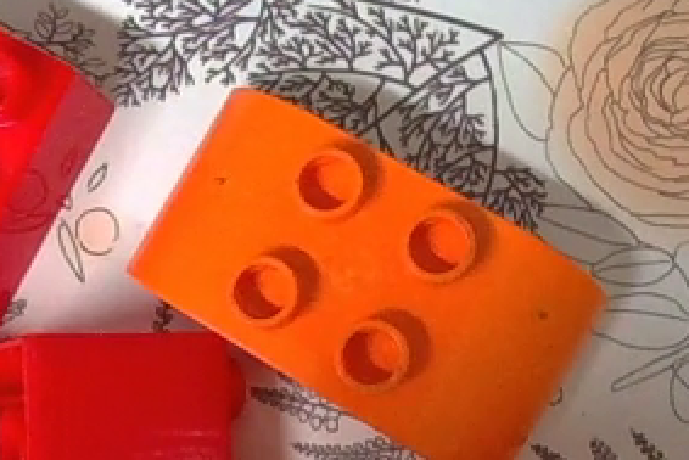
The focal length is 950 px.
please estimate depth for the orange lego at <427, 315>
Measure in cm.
About 12.2 centimetres.
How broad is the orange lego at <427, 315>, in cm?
About 3.1 centimetres.
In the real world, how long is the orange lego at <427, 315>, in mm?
About 58 millimetres.
